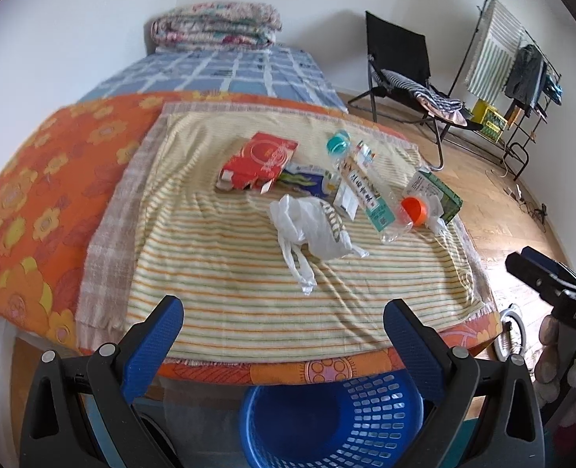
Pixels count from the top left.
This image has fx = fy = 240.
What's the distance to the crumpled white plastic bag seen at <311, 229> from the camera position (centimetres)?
26.0 centimetres
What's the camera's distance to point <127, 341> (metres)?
0.067 metres
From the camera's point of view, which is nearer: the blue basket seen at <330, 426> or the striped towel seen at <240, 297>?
The striped towel
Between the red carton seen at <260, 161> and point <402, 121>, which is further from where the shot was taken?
Point <402, 121>
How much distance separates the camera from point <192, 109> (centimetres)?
44.8 centimetres
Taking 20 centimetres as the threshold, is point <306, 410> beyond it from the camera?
Yes
